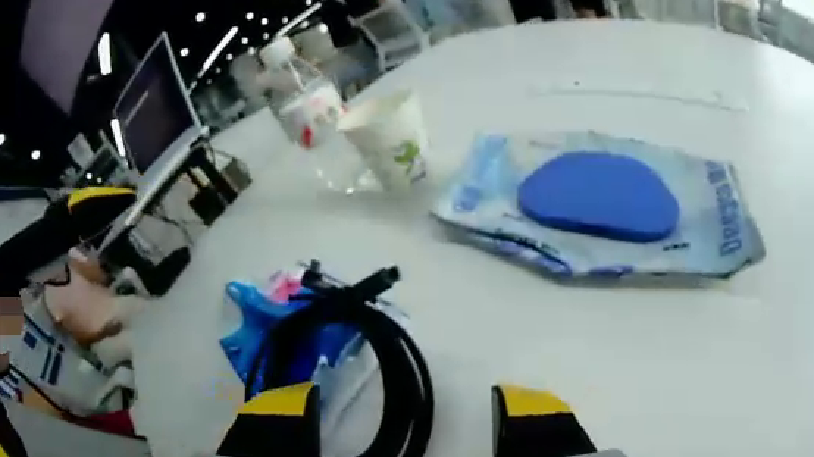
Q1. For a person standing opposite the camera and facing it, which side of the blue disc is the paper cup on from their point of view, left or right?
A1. Right.

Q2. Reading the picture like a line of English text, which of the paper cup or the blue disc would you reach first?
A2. The paper cup.

